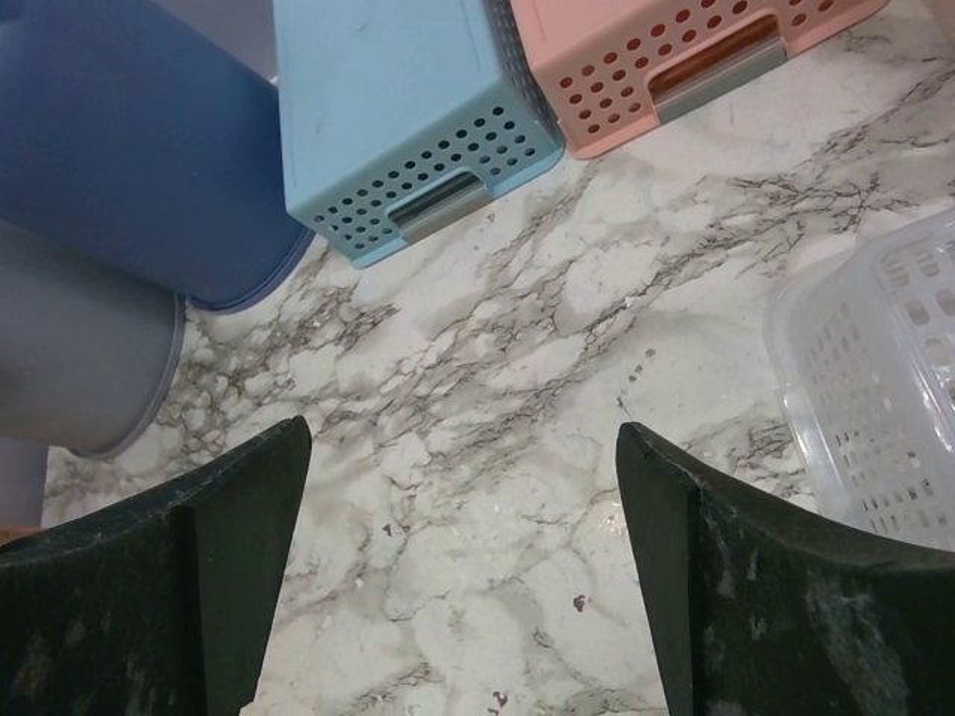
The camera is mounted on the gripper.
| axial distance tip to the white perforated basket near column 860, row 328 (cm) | 7.3 |
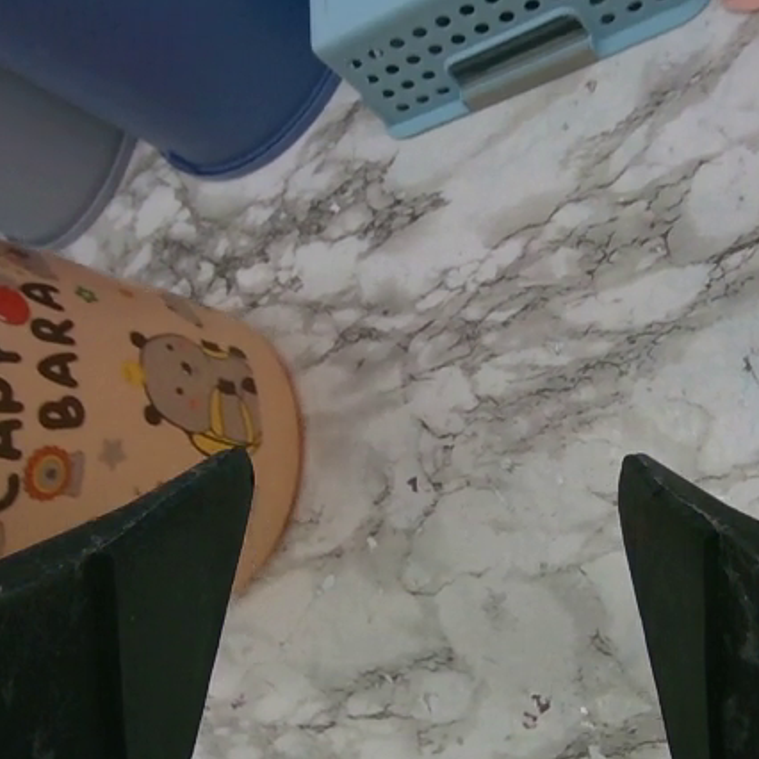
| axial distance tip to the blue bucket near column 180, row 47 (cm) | 33.9 |
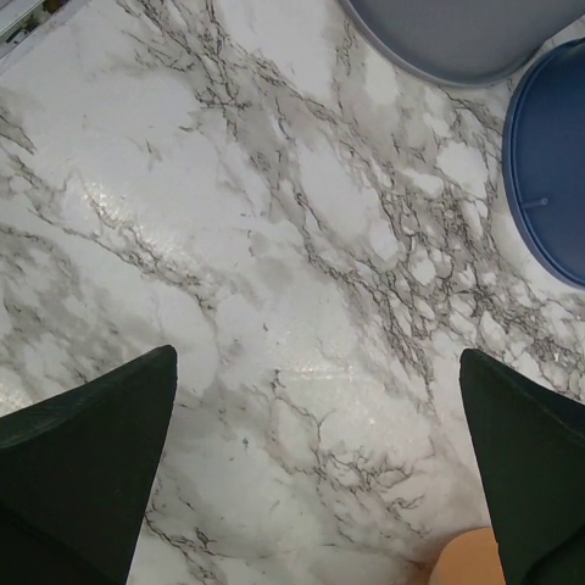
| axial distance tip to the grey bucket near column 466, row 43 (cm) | 29.3 |
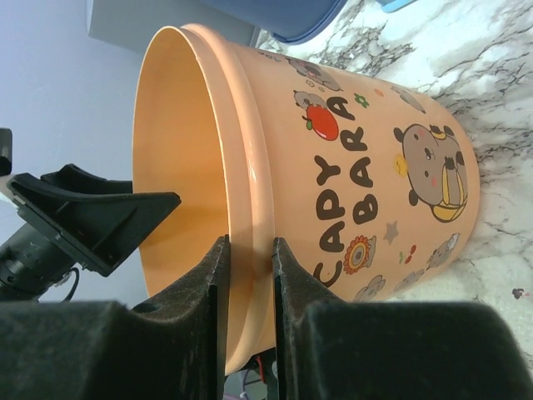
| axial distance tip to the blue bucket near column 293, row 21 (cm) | 41.1 |
